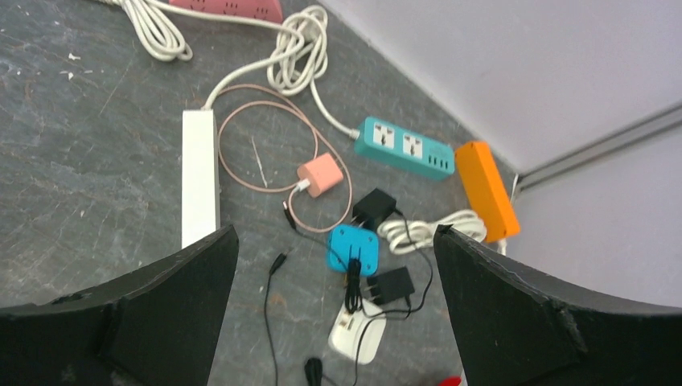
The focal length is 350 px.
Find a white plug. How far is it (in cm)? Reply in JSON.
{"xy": [351, 322], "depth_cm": 39.0}
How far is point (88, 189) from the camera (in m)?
0.343
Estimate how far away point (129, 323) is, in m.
0.073
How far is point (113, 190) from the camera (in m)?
0.353
